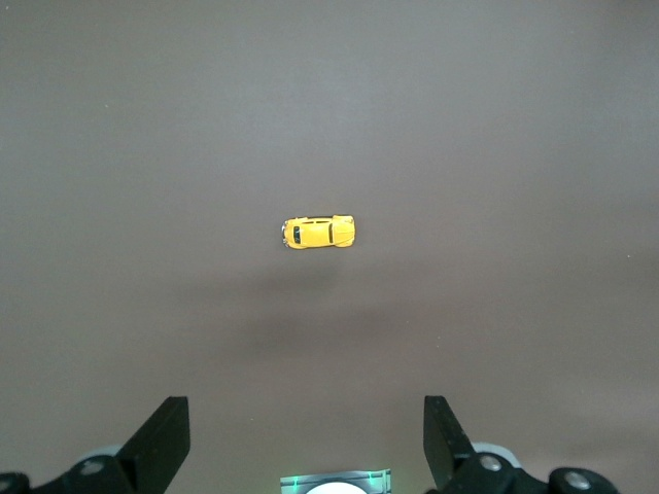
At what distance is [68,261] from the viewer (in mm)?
609

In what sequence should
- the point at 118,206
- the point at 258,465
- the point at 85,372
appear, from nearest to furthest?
the point at 118,206
the point at 85,372
the point at 258,465

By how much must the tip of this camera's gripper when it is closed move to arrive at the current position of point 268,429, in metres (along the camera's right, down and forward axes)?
(-0.100, 0.242, 0.514)

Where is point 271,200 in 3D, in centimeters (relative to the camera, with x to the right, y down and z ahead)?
(-9.3, -7.8, 60.7)

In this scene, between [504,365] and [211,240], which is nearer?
[211,240]

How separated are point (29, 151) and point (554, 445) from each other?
98.5 cm

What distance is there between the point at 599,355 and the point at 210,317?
0.662 m

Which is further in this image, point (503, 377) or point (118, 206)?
point (503, 377)

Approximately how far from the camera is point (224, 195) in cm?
60.2

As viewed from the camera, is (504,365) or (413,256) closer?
(413,256)

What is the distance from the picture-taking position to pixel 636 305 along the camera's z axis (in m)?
0.668

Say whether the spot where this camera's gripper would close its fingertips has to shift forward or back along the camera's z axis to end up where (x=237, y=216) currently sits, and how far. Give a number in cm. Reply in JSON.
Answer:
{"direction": "forward", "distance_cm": 44.5}

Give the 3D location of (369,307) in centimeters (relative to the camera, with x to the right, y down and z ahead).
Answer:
(5.9, 9.0, 64.6)

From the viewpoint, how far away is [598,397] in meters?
0.698

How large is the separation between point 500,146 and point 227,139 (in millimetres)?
414

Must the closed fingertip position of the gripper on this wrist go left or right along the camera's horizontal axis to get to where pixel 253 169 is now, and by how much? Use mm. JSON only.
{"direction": "left", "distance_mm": 108}

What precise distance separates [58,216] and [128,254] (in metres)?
0.115

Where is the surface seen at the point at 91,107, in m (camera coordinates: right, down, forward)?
(-0.348, -0.207, 0.569)

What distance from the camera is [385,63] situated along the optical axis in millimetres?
577

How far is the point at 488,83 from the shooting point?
589mm

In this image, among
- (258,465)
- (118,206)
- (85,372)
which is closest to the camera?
(118,206)

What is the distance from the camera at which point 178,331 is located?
2.093ft

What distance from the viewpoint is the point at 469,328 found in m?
0.661

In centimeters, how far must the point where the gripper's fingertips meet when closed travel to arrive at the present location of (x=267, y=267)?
47.2

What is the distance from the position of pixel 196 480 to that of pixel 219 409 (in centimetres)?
14.4

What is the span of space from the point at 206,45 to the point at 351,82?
0.212m

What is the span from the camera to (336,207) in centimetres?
61.4
